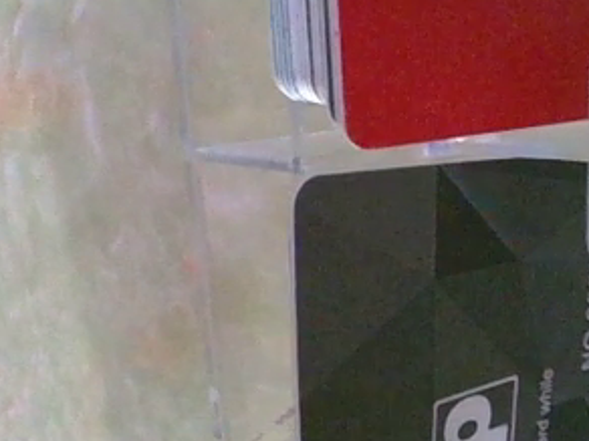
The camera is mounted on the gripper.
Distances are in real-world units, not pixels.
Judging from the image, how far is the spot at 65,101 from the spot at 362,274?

0.317 meters

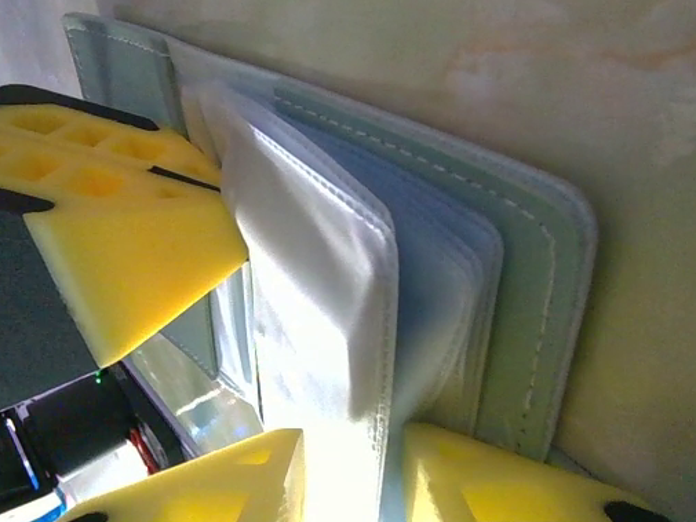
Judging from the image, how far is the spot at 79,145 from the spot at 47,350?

0.042 meters

